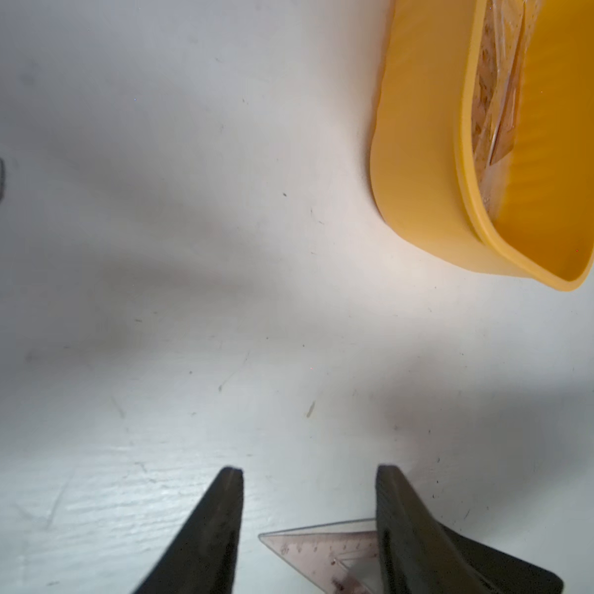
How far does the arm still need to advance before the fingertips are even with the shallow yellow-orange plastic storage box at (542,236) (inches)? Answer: Looks like 6.4 inches.
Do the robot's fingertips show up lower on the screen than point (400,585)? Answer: No.
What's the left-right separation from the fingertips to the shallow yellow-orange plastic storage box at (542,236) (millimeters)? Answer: About 163 millimeters right.
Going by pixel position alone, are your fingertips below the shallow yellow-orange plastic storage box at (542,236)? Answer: Yes.
